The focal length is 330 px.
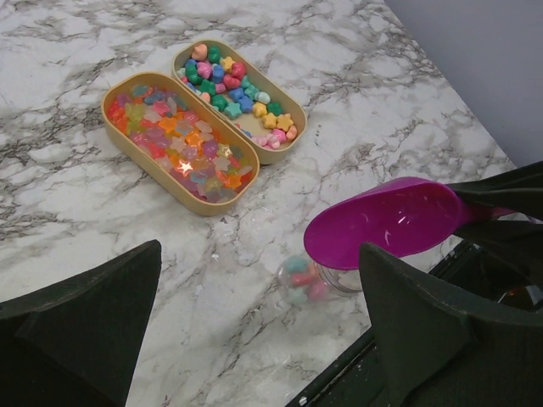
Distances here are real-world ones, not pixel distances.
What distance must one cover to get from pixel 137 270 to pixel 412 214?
0.692 ft

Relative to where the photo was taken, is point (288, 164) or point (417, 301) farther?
point (288, 164)

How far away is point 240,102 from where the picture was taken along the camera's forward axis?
45.9cm

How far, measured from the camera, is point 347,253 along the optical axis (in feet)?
0.793

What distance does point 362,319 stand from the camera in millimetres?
420

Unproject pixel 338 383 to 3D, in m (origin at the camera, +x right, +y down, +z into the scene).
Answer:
(0.073, 0.203, 0.380)

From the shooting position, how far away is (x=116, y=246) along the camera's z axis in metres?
0.352

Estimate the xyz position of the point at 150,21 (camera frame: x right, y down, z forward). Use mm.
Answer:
(-181, -273, 482)

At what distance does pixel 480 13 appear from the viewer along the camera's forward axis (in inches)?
24.91

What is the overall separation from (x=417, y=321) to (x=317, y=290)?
0.325 meters

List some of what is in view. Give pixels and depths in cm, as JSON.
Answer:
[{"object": "candies", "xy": [243, 89], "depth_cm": 47.5}, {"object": "mid-table oval trays", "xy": [196, 209], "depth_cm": 38.2}]

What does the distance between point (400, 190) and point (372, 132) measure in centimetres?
34.5

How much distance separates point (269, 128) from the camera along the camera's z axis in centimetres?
47.4

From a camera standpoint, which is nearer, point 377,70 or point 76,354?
point 76,354

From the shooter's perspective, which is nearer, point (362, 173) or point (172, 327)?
point (172, 327)

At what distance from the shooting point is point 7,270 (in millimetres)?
311

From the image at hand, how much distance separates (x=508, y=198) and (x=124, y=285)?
0.747 ft

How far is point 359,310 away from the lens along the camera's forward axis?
0.423 m
